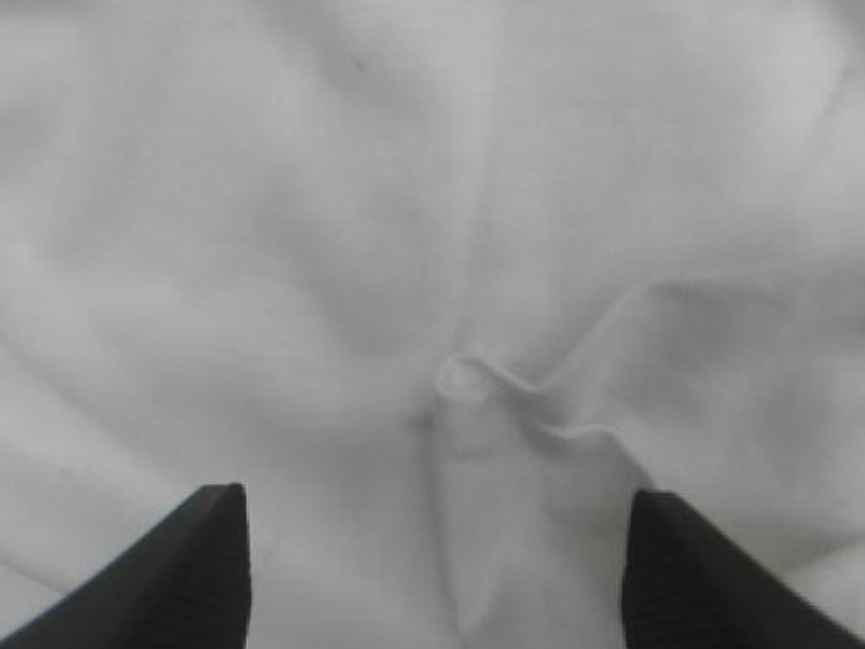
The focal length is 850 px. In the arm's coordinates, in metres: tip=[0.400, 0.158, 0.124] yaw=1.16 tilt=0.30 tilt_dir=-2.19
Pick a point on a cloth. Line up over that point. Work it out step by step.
Cloth: at (288, 221)
Spot straight below the gripper: (496, 439)
Error right in the picture ≈ -0.040 m
Error up in the picture ≈ 0.038 m
Picture right, in the arm's axes = (cos(yaw), sin(yaw)) = (cos(1.16), sin(1.16)) = (0.399, 0.917)
Picture up, in the arm's axes = (-sin(yaw), cos(yaw)) = (-0.917, 0.399)
Move = error right × picture right + error up × picture up = -0.040 × (0.399, 0.917) + 0.038 × (-0.917, 0.399) = (-0.051, -0.022) m
Goal = tip + move = (0.400, 0.158) + (-0.051, -0.022) = (0.349, 0.136) m
Distance to move = √((-0.051)² + (-0.022)²) = 0.056 m
Lined up already (within 0.02 m)? 0.056 ≥ 0.02, so no
